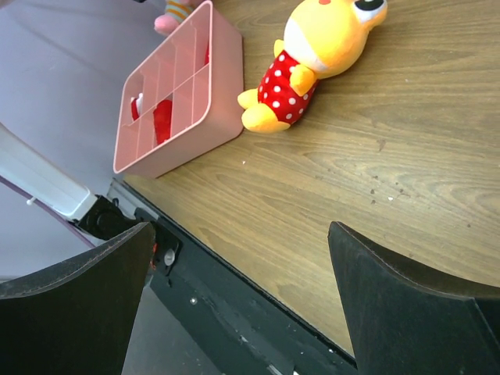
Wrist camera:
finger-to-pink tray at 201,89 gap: 41 cm
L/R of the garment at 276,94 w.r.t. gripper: Right
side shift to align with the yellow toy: Right: 9 cm
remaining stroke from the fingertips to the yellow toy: 25 cm
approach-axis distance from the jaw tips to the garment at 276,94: 25 cm
